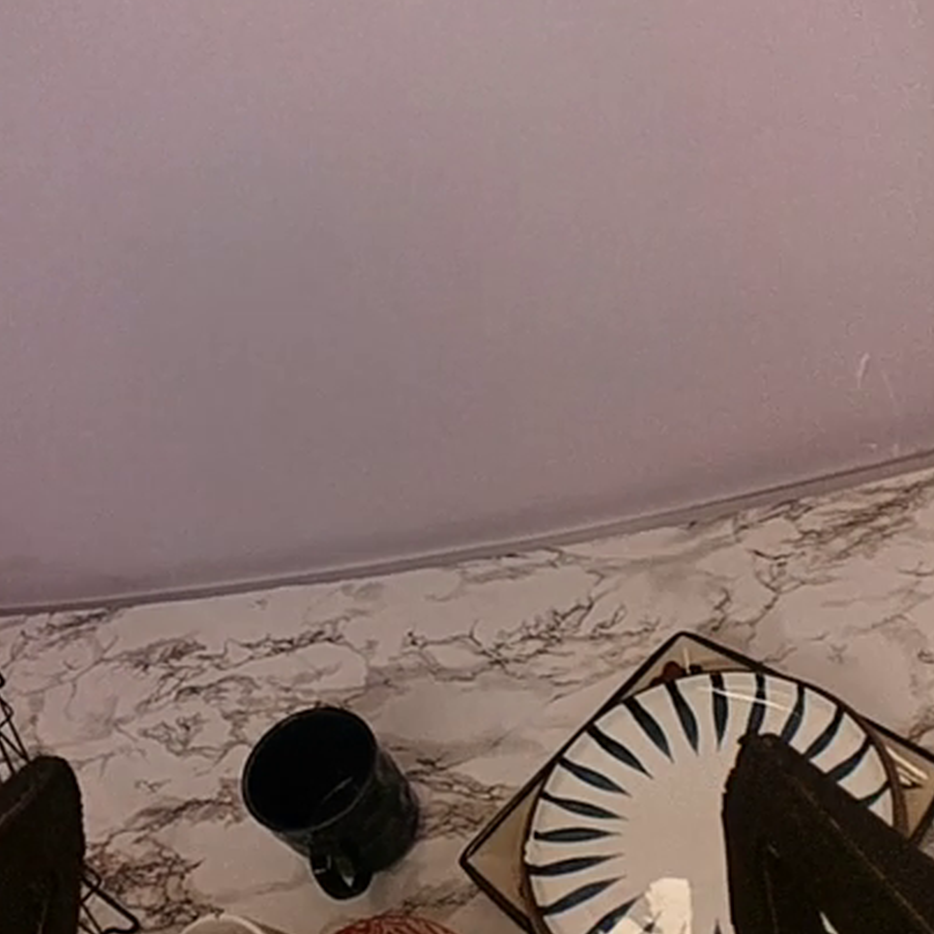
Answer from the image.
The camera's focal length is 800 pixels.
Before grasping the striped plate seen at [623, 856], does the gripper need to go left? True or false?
False
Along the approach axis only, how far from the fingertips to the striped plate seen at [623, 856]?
About 0.165 m
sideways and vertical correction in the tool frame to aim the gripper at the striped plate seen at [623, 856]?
Right by 0.126 m; down by 0.297 m
